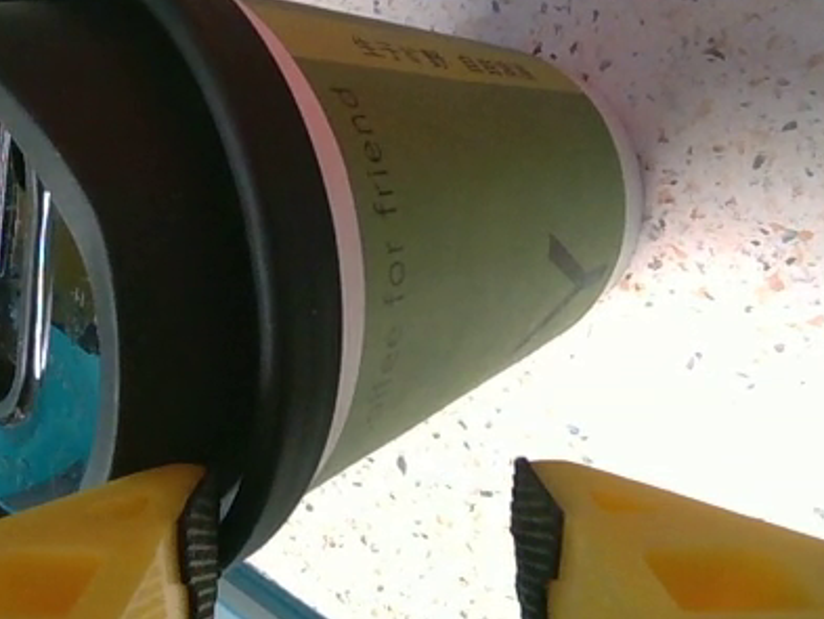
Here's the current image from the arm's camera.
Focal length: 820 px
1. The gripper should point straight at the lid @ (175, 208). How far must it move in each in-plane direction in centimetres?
left 2.1, up 3.1
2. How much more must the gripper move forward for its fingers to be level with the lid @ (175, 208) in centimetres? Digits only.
1.1
